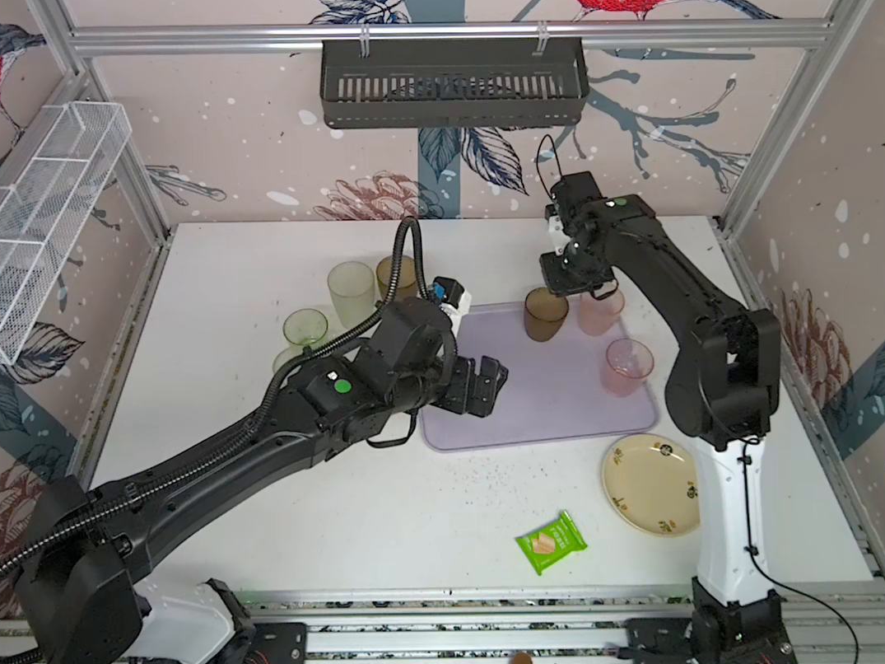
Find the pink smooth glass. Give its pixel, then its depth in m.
(621, 376), 0.922 m
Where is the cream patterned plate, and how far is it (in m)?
(649, 481), 0.873 m
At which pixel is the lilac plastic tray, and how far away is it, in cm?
(555, 390), 98.5 cm
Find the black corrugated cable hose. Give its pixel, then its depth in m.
(379, 313), 0.583 m
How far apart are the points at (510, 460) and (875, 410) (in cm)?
53.7
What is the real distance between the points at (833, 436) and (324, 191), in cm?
99.6
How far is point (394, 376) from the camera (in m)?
0.56
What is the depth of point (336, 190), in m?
1.21
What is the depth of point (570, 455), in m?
0.92
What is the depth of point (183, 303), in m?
1.11
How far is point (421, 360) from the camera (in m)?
0.59
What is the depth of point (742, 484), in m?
0.62
